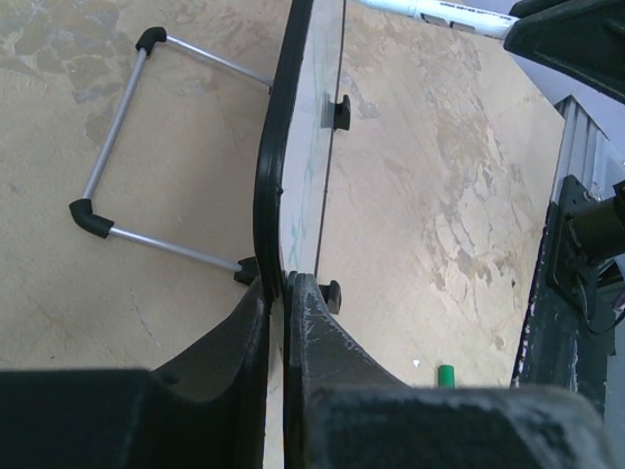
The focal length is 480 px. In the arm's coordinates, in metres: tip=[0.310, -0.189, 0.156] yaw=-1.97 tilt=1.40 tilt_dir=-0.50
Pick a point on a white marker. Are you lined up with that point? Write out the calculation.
White marker: at (446, 15)
Where the gripper would land, going straight down: (156, 371)
Offset right in the image ≈ 0.050 m
Offset up in the image ≈ 0.119 m
Image right, in the arm's axes = (cos(yaw), sin(yaw)) = (cos(-1.97), sin(-1.97)) = (-0.389, -0.921)
Image up, in the arm's axes = (-sin(yaw), cos(yaw)) = (0.921, -0.389)
Move = offset right × image right + offset up × image up = 0.050 × (-0.389, -0.921) + 0.119 × (0.921, -0.389) = (0.090, -0.092) m
New position = tip + move = (0.310, -0.189) + (0.090, -0.092) = (0.400, -0.281) m
Distance to move = √(0.090² + (-0.092)²) = 0.129 m
Lined up (within 0.02 m)? 0.129 ≥ 0.02, so no
